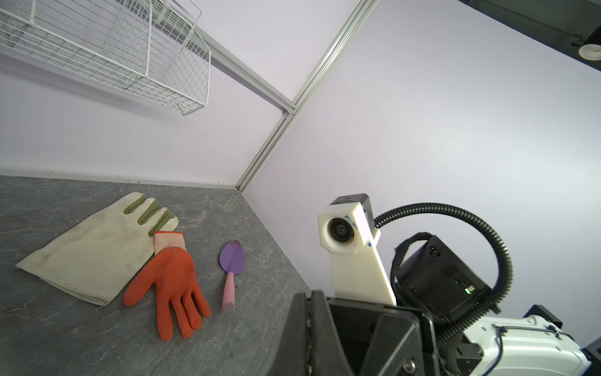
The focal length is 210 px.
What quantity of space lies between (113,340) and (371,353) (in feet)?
1.33

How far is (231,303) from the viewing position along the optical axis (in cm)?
44.1

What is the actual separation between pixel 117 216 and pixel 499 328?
67.3 centimetres

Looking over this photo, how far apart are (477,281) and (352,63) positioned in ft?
2.52

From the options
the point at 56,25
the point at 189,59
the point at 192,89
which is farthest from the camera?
the point at 192,89

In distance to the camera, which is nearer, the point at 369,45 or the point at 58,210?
the point at 58,210

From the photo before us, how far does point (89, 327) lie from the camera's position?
1.013 feet

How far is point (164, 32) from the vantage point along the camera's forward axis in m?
0.42

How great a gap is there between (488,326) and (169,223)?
0.62 metres

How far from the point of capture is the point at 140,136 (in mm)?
534

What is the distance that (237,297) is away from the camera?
1.659 ft

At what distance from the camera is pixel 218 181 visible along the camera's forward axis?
0.83 metres

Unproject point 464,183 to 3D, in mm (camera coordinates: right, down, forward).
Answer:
(459, -6, 606)

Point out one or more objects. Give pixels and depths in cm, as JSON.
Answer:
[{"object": "purple trowel", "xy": [232, 260], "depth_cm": 56.8}, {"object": "cream glove", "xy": [94, 248], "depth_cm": 37.8}, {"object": "orange glove", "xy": [175, 276], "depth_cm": 42.2}]

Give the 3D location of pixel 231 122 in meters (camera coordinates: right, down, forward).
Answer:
(-0.243, -0.195, 0.706)

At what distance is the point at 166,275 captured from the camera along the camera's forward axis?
0.41 metres

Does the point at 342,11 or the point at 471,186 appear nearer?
the point at 471,186

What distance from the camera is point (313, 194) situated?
0.80 meters
